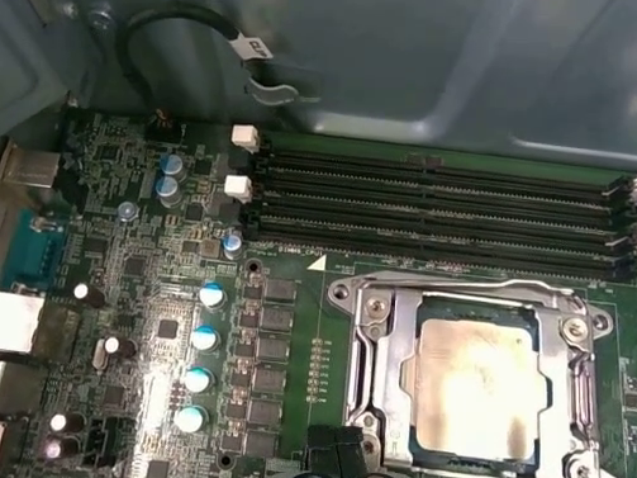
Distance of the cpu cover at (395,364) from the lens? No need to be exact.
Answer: 17 cm.
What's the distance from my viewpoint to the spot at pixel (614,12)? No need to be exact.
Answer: 13 cm.
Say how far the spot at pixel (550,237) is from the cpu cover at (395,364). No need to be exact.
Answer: 8 cm.
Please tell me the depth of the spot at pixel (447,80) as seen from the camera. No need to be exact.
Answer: 17 cm.
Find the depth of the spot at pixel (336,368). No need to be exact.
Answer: 17 cm.
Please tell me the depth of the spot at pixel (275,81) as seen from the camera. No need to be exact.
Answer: 18 cm.
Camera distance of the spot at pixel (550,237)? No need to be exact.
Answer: 19 cm.
